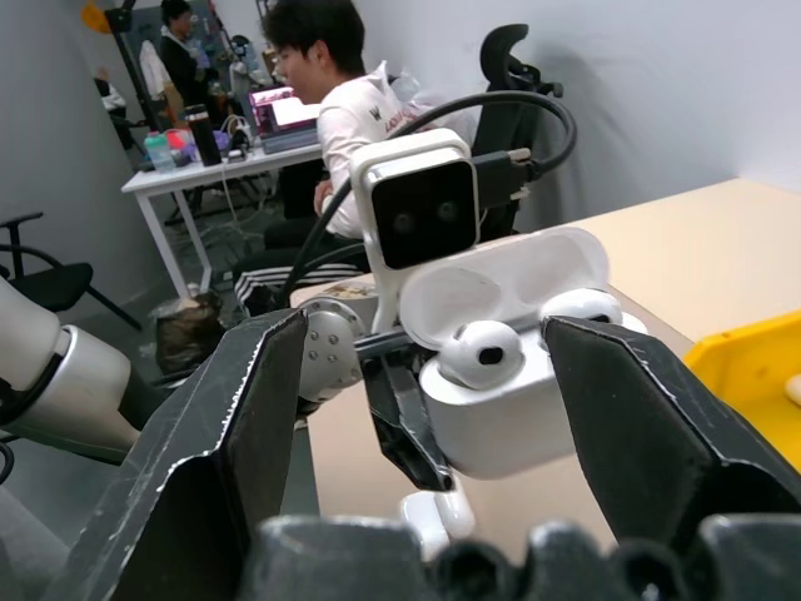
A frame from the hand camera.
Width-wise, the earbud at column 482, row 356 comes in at 2.4 centimeters.
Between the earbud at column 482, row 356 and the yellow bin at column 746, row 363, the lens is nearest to the earbud.
